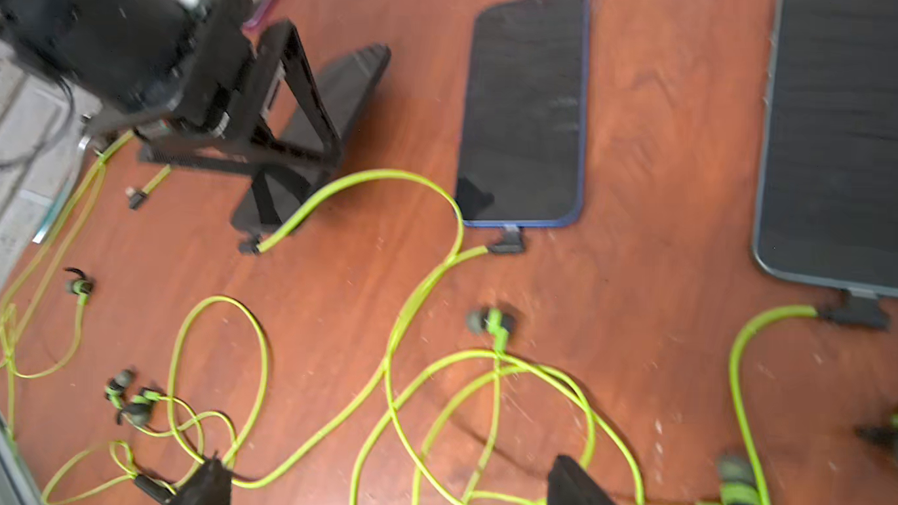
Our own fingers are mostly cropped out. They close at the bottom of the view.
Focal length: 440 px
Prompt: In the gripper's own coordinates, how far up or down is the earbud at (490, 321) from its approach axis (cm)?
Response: 4.8 cm down

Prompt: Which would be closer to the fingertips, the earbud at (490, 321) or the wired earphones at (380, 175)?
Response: The earbud

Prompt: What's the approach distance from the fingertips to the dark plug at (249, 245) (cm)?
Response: 20.4 cm

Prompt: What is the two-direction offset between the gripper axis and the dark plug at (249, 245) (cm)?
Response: 9.8 cm left, then 5.4 cm down

